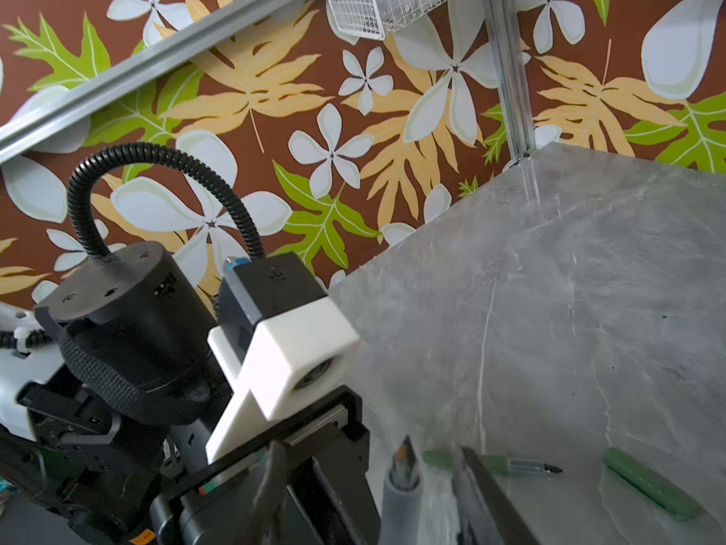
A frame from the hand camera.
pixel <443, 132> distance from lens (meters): 0.685
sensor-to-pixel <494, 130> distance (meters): 0.724
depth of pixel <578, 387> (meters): 0.346
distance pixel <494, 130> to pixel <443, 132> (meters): 0.121
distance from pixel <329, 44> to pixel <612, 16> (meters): 0.398
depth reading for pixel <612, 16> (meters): 0.476
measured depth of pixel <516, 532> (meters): 0.068
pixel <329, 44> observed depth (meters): 0.551
